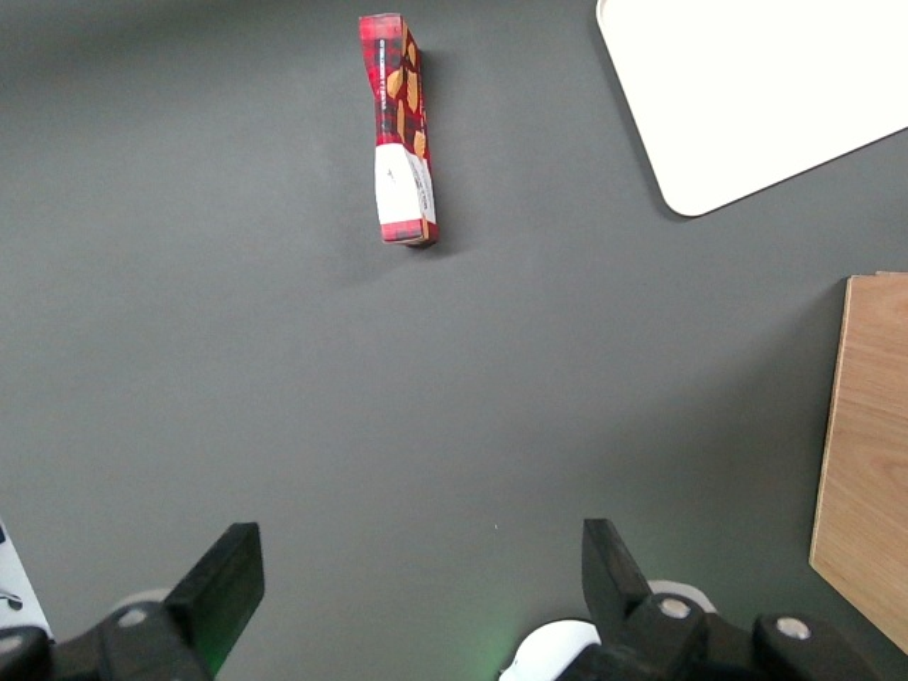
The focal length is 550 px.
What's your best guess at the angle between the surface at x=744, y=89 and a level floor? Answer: 0°.
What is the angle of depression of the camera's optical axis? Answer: 82°.
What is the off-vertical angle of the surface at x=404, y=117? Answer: 13°.
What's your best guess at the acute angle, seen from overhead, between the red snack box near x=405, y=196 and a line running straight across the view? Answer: 84°.
